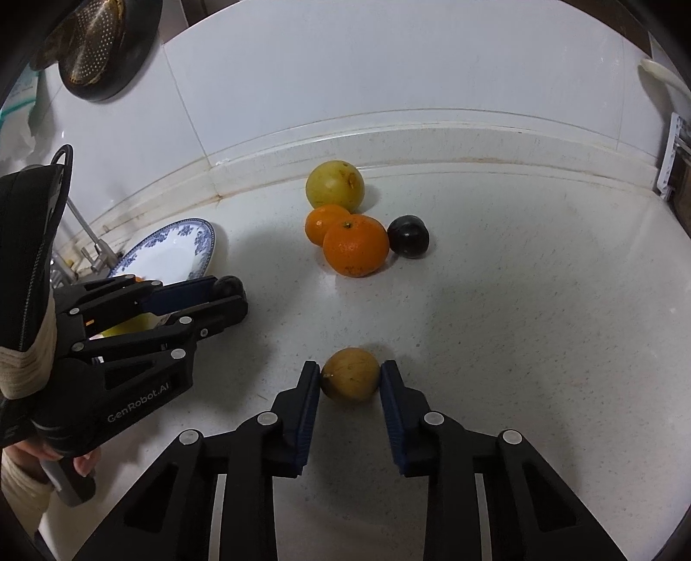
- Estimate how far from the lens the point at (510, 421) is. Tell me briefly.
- The distance from the camera to the point at (510, 421) is 0.099 metres.
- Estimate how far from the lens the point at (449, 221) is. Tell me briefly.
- The distance from the camera to the point at (449, 221) is 0.195 metres.
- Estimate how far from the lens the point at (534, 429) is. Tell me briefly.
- The distance from the camera to the point at (534, 429) is 0.092 metres.
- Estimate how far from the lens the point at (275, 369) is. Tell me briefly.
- The distance from the camera to the point at (275, 369) is 0.141 metres.
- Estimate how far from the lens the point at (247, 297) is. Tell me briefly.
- The distance from the camera to the point at (247, 297) is 0.182 metres.
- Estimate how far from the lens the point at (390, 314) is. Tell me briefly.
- The distance from the camera to the point at (390, 314) is 0.151 metres.
